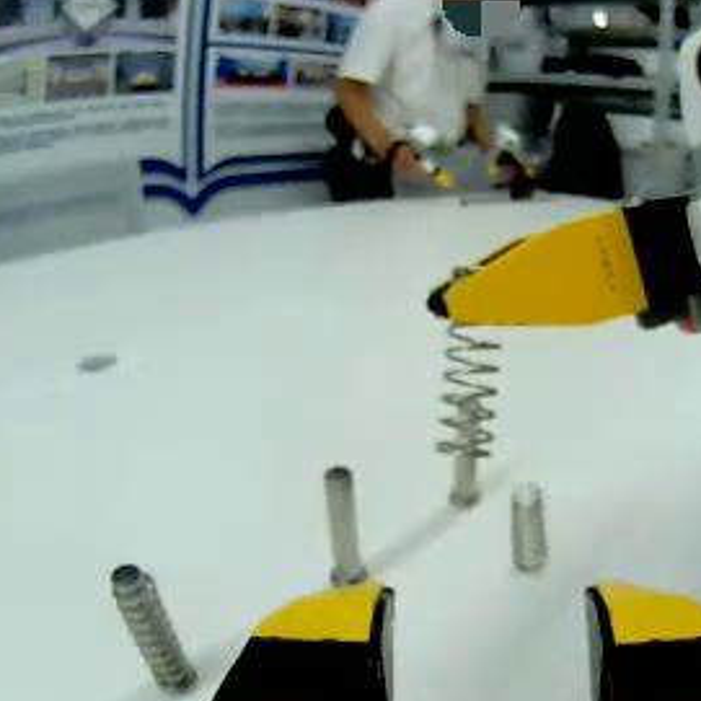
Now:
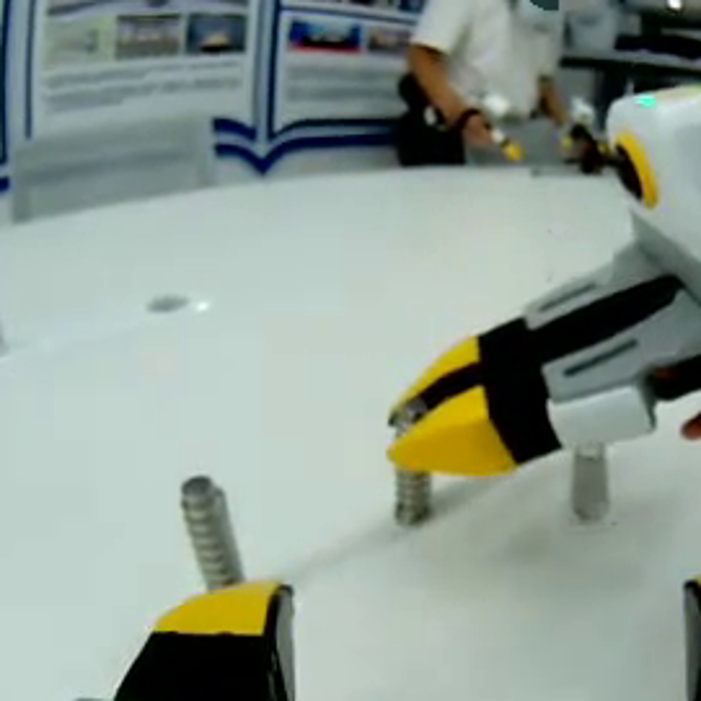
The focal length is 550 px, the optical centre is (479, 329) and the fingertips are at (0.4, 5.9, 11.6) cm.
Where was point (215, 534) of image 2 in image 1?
[150, 619]
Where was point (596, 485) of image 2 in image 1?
[535, 536]
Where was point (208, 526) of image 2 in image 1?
[142, 613]
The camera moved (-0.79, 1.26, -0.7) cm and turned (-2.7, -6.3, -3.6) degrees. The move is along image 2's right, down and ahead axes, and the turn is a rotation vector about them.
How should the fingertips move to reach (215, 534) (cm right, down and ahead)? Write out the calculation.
Same point in image 1: (150, 619)
Lens distortion: too large to triangulate
Depth by eye ~ 15.5 cm
Right of the camera ~ -8.6 cm
Down from the camera ~ 6.7 cm
Offset = (right, down, depth) - fingertips = (-8.6, 6.7, 15.5) - (0.4, 5.9, 11.6) = (-9.0, 0.8, 3.9) cm
Between the fingers? no
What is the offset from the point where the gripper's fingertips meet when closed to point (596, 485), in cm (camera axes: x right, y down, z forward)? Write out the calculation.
Same point in image 1: (535, 536)
Lens distortion: too large to triangulate
Depth by eye ~ 25.0 cm
Right of the camera ~ 5.6 cm
Down from the camera ~ 7.4 cm
Offset = (right, down, depth) - fingertips = (5.6, 7.4, 25.0) - (0.4, 5.9, 11.6) = (5.2, 1.5, 13.4) cm
Between the fingers? no
